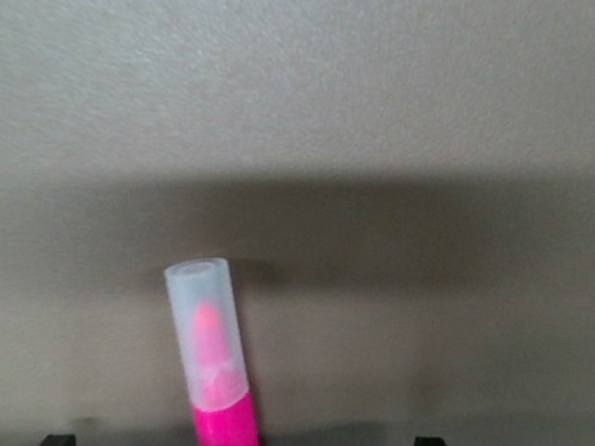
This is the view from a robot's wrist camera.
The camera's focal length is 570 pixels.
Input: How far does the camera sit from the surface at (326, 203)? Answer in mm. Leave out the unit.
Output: 144
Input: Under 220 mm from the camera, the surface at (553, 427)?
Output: Yep.
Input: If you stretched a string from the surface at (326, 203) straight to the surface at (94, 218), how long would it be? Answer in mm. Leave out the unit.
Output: 59
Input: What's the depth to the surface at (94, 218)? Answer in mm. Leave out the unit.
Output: 143
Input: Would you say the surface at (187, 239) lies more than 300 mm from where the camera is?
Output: Nope.
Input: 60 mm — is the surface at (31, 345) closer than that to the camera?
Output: Nope.
